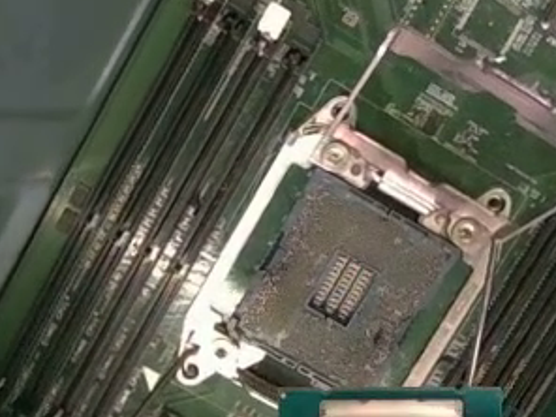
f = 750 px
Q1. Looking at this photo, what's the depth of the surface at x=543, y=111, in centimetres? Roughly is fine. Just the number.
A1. 22

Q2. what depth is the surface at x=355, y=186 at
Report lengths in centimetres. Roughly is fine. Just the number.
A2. 23

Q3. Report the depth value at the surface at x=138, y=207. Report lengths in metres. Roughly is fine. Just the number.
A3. 0.23

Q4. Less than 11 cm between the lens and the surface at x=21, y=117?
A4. No.

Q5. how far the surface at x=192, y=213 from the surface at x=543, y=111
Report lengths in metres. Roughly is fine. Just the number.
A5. 0.11

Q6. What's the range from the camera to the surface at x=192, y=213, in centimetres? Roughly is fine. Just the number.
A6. 23

